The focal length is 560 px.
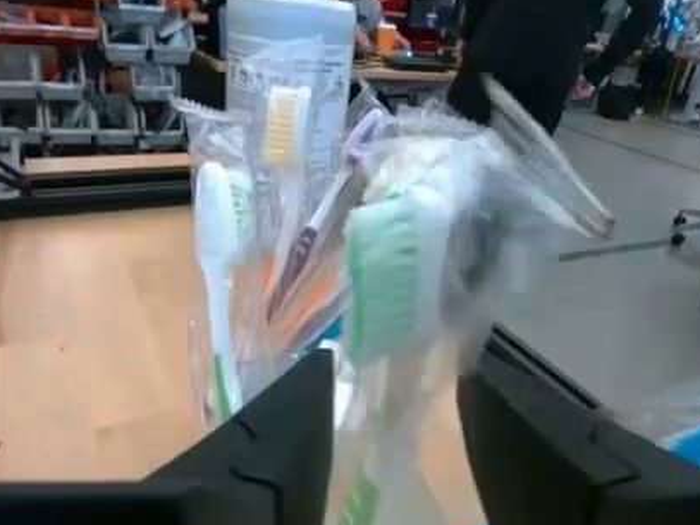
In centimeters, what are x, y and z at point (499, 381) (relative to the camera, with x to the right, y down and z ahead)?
(2.4, 1.9, 8.8)

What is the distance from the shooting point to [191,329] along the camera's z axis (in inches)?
15.12

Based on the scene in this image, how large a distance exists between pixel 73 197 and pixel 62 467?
0.33 m

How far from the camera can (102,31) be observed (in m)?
1.89

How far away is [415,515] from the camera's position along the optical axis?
261 millimetres

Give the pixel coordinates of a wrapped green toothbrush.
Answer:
[380, 314]

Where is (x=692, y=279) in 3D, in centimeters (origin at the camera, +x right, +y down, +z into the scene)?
(165.0, 8.4, 268.2)

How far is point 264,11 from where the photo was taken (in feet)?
1.37

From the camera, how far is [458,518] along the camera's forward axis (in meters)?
0.27

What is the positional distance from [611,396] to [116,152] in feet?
6.31

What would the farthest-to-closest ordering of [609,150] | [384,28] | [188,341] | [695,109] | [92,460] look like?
[695,109]
[609,150]
[384,28]
[188,341]
[92,460]

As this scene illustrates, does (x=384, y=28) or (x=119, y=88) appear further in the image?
(x=384, y=28)

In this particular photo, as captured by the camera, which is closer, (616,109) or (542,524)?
(542,524)

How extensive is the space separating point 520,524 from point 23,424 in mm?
294

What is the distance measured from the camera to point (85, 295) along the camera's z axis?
0.41m

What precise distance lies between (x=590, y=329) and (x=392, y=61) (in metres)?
1.47

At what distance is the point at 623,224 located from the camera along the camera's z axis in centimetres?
318.8

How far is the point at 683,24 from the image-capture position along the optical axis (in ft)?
16.22
